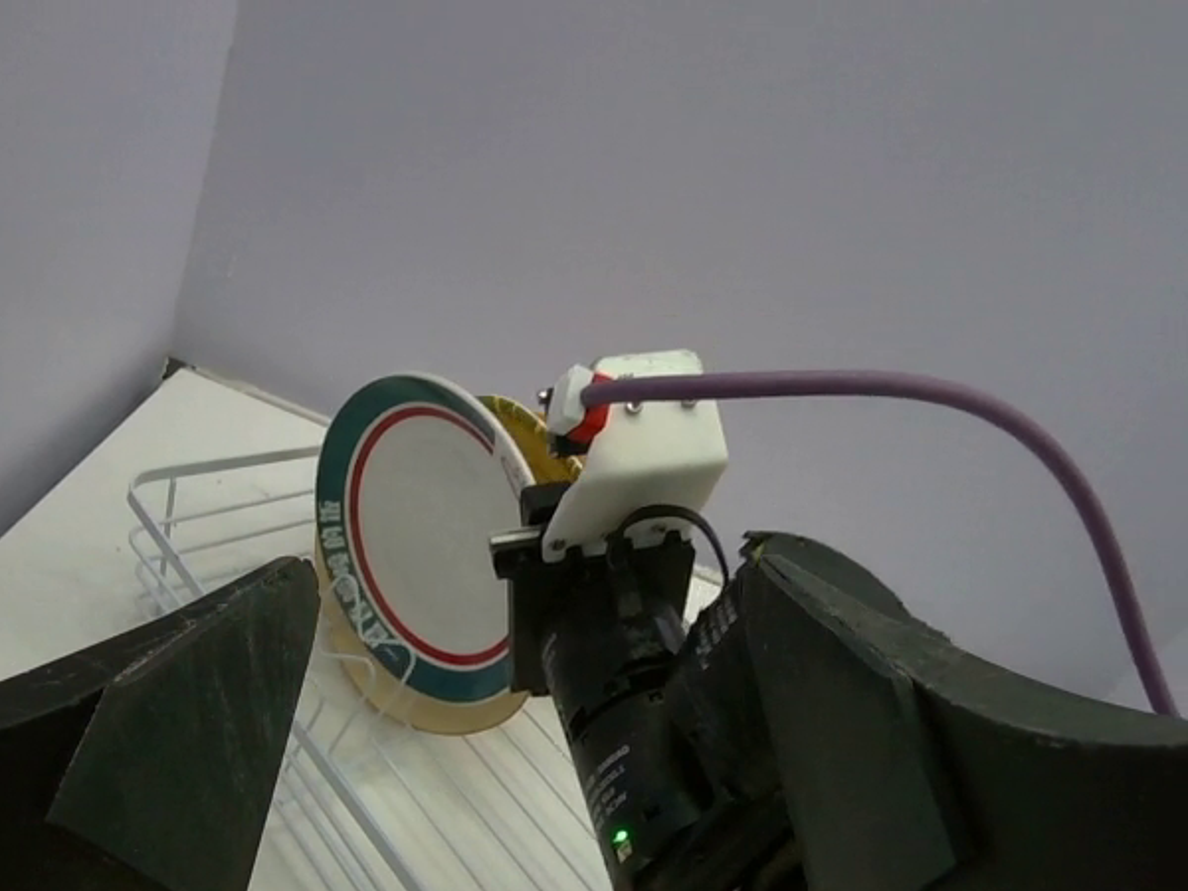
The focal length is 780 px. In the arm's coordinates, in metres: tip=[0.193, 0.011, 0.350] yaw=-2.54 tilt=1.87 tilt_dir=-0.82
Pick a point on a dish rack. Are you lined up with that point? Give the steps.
Dish rack: pixel (424, 840)
Spot straight below the gripper: below the image
Error right in the image: about 0.072 m
Error up in the image: about 0.167 m
Image right, in the arm's axes = (cos(yaw), sin(yaw)) = (cos(-2.54), sin(-2.54)) = (-0.824, -0.566)
Image up, in the arm's axes = (-sin(yaw), cos(yaw)) = (0.566, -0.824)
Move = error right * image right + error up * image up = 0.072 * (-0.824, -0.566) + 0.167 * (0.566, -0.824) = (0.035, -0.178) m
New position = tip + move = (0.193, 0.011) + (0.035, -0.178) = (0.228, -0.167) m
Length of the move = sqrt(0.035^2 + (-0.178)^2) = 0.181 m
Lined up (within 0.02 m)? 0.181 >= 0.02, so no
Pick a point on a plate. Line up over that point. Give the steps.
Plate: pixel (420, 474)
Spot straight below the gripper: below the image
Error right in the image: about -0.010 m
Error up in the image: about 0.276 m
Image right, in the arm's axes = (cos(yaw), sin(yaw)) = (cos(-2.54), sin(-2.54)) = (-0.824, -0.566)
Image up, in the arm's axes = (-sin(yaw), cos(yaw)) = (0.566, -0.824)
Move = error right * image right + error up * image up = -0.010 * (-0.824, -0.566) + 0.276 * (0.566, -0.824) = (0.164, -0.222) m
New position = tip + move = (0.193, 0.011) + (0.164, -0.222) = (0.357, -0.211) m
Length of the move = sqrt(0.164^2 + (-0.222)^2) = 0.276 m
Lined up already (within 0.02 m)? 0.276 >= 0.02, so no
